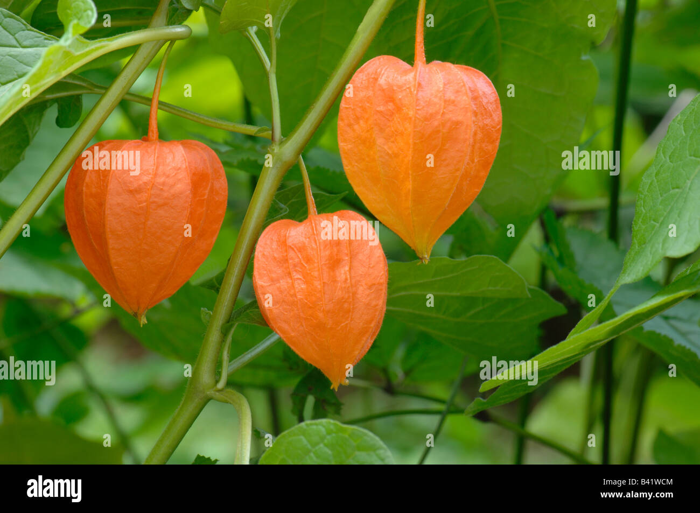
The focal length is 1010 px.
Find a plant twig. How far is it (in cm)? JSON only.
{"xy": [446, 408], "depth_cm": 37.4}
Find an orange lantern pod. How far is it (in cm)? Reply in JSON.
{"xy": [146, 213], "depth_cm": 27.7}
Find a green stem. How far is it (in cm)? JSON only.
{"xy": [492, 419], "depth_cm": 39.8}
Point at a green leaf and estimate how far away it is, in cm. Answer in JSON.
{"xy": [470, 304], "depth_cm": 34.5}
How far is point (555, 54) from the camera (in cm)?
34.2
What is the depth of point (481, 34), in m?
0.34
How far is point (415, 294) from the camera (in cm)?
33.7
